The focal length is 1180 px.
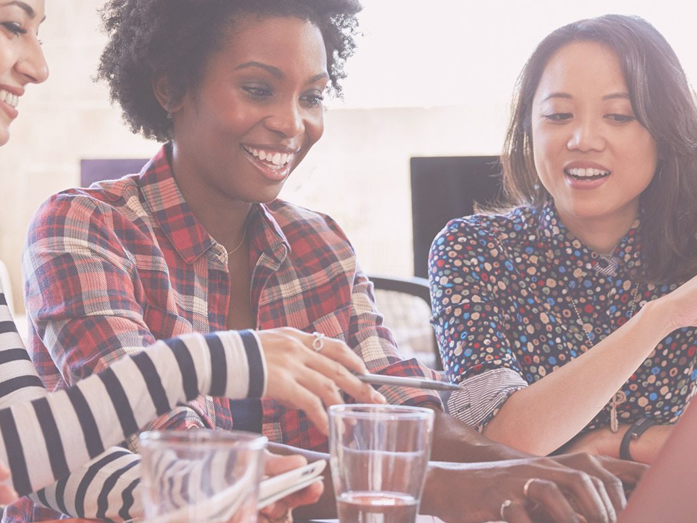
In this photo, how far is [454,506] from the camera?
106cm

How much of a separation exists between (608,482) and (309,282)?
2.10 ft

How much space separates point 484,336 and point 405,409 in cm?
82

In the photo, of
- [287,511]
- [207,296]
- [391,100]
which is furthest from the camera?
[391,100]

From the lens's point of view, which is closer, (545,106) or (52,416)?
(52,416)

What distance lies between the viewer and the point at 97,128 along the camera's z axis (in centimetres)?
435

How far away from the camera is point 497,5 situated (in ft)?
13.0

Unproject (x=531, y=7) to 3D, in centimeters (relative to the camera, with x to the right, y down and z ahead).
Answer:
(59, -83, 393)

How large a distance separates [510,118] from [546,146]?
0.52 ft

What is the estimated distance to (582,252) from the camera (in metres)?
1.80

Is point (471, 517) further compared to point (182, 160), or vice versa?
point (182, 160)

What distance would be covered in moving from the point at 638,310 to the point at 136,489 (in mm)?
942

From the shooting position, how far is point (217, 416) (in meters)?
1.42

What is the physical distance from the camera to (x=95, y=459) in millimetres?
1044

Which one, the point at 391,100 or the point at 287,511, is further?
the point at 391,100

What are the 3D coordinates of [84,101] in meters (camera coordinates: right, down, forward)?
(-0.99, -0.60, 4.35)

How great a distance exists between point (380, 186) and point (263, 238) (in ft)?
8.12

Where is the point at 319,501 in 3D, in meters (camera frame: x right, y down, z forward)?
(-0.03, 0.23, 1.12)

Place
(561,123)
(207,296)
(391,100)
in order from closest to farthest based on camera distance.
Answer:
(207,296) → (561,123) → (391,100)

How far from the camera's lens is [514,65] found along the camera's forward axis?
392cm

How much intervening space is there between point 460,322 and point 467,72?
2.39 metres

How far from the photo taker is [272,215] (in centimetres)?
167

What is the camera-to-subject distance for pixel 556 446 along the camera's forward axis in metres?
1.59
